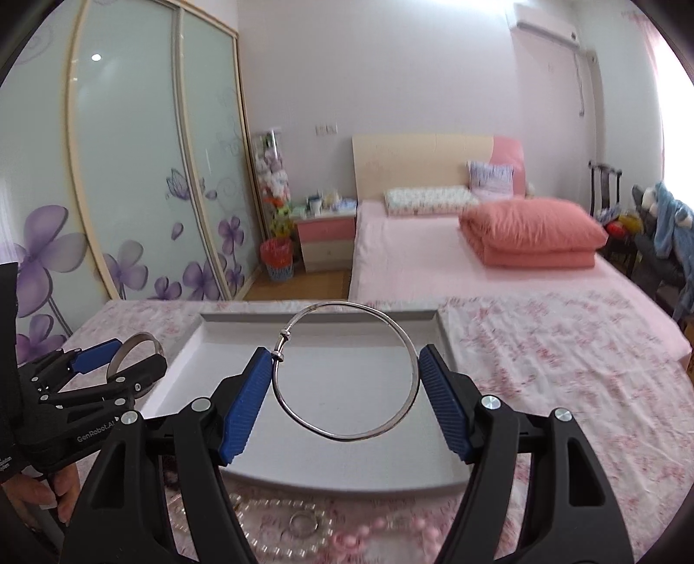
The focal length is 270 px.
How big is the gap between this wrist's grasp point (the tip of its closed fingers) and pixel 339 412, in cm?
13.3

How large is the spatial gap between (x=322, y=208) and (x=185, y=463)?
2051 mm

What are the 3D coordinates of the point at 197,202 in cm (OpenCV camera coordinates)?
(-89.7, -47.6, 138.0)

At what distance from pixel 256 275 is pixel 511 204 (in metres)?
1.916

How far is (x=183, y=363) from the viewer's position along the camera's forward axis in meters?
0.292

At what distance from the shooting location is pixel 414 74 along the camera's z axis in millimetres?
1615

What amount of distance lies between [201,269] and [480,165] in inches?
83.99

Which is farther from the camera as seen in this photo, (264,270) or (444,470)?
(264,270)

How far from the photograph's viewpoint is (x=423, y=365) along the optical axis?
0.113 m

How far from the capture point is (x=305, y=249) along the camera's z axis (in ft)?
6.722

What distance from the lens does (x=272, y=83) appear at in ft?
5.627

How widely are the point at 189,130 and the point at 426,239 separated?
4.954 ft

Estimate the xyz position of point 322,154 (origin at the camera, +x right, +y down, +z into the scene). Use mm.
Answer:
(-201, -1042, 2013)

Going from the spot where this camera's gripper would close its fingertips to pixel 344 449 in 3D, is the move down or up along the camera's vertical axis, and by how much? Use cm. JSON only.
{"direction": "down", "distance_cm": 10.6}

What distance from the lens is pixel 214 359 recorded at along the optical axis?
1.001ft

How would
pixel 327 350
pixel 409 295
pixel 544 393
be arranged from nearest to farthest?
pixel 544 393 < pixel 327 350 < pixel 409 295

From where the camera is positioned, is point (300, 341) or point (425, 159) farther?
point (425, 159)

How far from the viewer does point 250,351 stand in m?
0.316

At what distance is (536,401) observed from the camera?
196 millimetres

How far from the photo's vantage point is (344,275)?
2026 millimetres

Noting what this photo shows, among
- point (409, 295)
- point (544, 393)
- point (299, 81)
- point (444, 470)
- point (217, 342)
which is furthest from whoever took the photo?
point (299, 81)

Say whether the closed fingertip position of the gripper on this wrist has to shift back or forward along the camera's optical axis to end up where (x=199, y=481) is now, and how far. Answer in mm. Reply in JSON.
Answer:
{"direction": "back", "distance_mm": 87}

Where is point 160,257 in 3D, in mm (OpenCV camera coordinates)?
(-935, -122, 1109)

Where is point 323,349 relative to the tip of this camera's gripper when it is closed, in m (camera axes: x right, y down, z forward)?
(-0.028, 0.043, 0.180)

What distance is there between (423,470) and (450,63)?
8.138ft

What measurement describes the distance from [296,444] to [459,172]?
220.2 cm

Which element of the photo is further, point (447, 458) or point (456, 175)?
point (456, 175)
